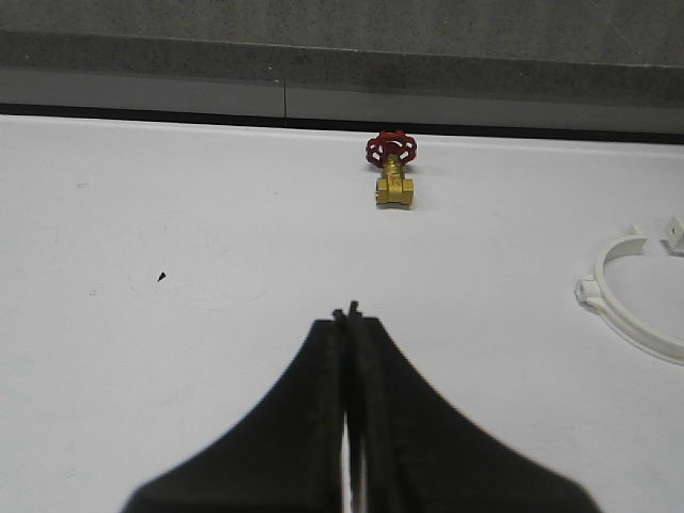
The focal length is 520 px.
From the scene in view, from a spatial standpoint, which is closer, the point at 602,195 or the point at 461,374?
the point at 461,374

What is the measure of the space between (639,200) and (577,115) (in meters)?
0.12

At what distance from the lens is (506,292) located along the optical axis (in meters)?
0.44

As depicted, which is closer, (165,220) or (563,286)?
(563,286)

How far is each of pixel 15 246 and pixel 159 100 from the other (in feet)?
0.72

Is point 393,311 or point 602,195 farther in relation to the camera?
point 602,195

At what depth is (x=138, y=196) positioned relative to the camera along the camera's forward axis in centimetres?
50.0

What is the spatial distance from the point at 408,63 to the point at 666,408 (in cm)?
37.9

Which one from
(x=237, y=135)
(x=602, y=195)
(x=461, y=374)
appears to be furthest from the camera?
(x=237, y=135)

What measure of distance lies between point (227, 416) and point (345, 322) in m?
0.25

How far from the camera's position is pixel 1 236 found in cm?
45.2

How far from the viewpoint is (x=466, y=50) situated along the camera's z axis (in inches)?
21.66

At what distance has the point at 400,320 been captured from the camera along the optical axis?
409mm

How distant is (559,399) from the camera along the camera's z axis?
36.5cm

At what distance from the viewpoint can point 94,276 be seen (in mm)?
425

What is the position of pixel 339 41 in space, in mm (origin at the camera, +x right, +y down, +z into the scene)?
(-4, -201, 552)

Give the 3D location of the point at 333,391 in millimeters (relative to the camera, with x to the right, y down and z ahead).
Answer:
(-2, 27, 89)

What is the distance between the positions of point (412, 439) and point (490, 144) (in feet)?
1.83

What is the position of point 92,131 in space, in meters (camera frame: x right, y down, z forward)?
(-0.271, -0.109, 0.572)

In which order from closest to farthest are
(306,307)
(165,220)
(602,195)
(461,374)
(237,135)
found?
(461,374) < (306,307) < (165,220) < (602,195) < (237,135)

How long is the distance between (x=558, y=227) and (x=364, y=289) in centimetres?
20.4

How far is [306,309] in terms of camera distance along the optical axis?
16.23 inches

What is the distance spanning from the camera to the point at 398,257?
459mm
